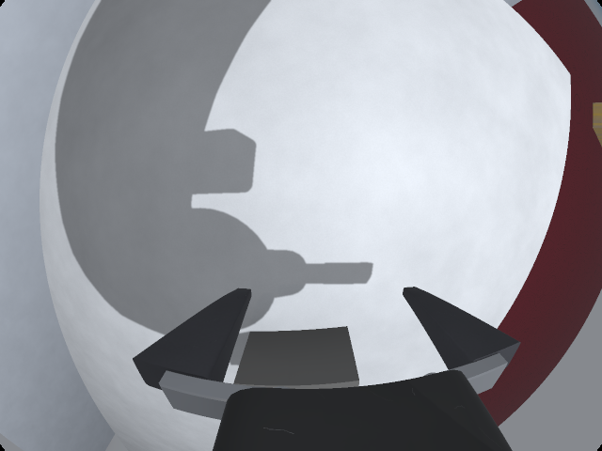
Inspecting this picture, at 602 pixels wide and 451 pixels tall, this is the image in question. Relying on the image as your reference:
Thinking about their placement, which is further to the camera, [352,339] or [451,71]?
[352,339]

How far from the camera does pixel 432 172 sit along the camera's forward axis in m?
0.124

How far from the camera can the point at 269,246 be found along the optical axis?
5.46 inches

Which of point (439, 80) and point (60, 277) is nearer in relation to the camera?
point (439, 80)

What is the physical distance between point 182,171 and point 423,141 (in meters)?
0.148

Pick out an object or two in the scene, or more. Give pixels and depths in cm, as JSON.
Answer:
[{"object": "block", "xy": [299, 359], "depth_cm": 12.6}]

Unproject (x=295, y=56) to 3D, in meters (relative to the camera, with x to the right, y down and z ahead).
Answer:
(-0.003, -0.098, 0.110)

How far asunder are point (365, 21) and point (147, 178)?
17.5 cm

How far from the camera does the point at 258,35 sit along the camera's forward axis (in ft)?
0.347

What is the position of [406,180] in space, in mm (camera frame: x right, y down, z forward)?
(63, -27, 126)

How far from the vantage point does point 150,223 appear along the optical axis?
5.40 inches

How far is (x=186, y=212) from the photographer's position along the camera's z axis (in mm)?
135

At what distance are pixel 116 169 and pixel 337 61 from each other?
0.544ft

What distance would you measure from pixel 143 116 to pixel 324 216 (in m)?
0.139

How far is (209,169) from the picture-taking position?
0.419ft

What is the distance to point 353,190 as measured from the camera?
0.129 m

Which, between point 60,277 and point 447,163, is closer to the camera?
point 447,163

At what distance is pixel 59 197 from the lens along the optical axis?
13.4 centimetres
